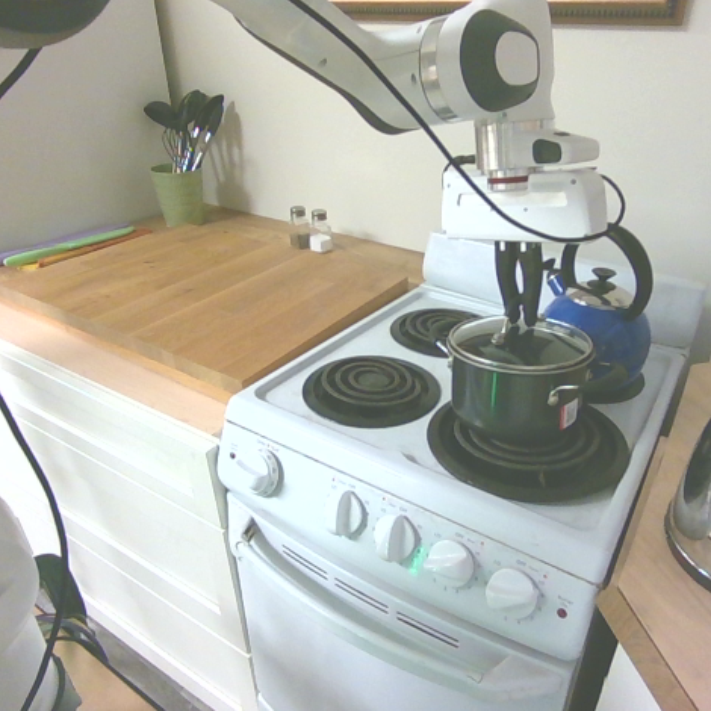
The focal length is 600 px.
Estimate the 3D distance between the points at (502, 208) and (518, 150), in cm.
7.2
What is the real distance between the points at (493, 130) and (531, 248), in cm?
13.1
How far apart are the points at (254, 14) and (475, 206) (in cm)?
34.4
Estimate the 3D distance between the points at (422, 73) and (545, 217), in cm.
19.2
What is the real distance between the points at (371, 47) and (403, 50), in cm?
4.0
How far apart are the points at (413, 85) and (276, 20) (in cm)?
17.2
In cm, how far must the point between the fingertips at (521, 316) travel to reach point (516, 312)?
0.8
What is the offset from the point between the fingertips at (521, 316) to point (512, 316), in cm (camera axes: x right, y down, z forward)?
-1.1, 0.0, -0.4
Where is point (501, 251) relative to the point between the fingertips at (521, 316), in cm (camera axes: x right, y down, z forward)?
-2.6, -7.4, -1.9
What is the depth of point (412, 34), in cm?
55.0
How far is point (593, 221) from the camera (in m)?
0.591
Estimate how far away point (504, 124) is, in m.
0.603
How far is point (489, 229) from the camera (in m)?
0.680
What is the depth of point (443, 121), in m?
0.581
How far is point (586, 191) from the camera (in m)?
0.581
